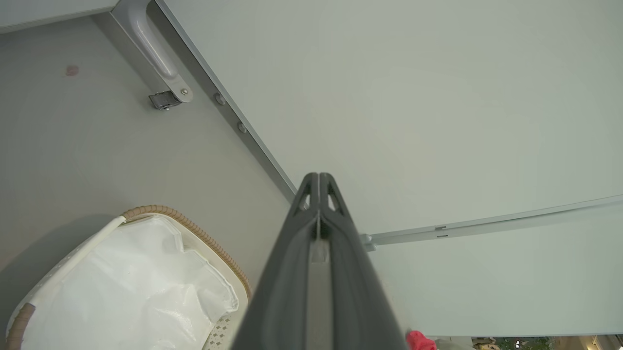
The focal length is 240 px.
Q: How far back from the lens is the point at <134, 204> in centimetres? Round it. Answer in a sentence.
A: The camera sees the point at <134, 204> at a depth of 43 cm.
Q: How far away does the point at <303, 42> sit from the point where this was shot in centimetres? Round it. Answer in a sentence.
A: The camera sees the point at <303, 42> at a depth of 51 cm.
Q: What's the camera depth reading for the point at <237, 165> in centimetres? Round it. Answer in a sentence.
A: Looking through the camera, the point at <237, 165> is about 70 cm away.
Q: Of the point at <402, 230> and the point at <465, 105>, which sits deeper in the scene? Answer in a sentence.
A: Of the point at <402, 230> and the point at <465, 105>, the one farther from the camera is the point at <402, 230>.
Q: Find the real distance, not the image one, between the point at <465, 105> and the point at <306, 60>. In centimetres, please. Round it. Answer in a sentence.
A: The distance separating the point at <465, 105> and the point at <306, 60> is roughly 37 cm.
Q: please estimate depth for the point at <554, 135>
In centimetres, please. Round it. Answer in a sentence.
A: The point at <554, 135> appears at a camera distance of 52 cm.
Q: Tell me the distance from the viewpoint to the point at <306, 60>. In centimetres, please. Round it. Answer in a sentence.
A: The point at <306, 60> sits 53 cm from the camera.
